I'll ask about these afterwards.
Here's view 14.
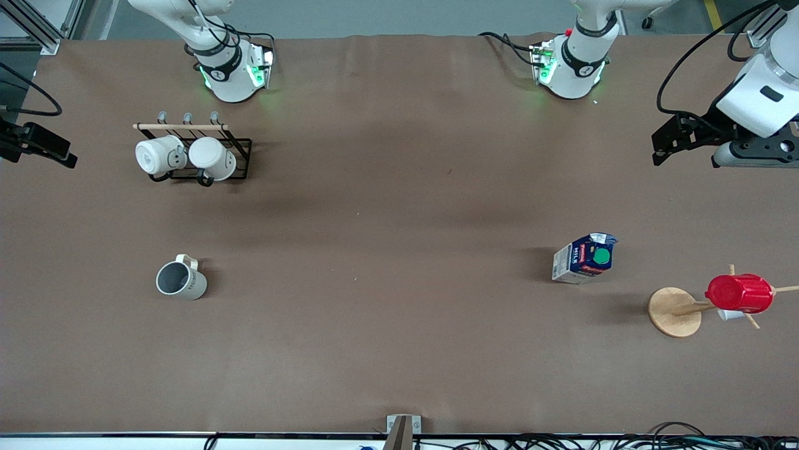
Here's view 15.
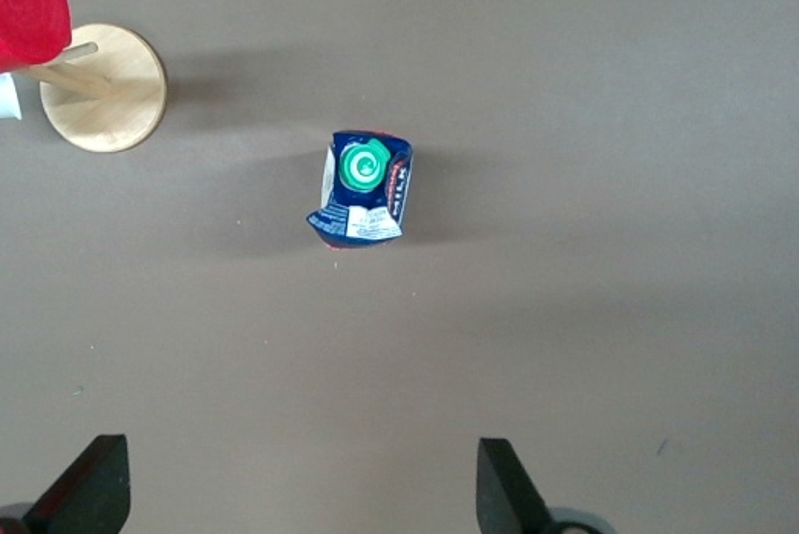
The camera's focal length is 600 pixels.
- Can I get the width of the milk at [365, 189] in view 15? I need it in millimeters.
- Around 62 millimeters.
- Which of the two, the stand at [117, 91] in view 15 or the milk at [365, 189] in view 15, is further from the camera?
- The stand.
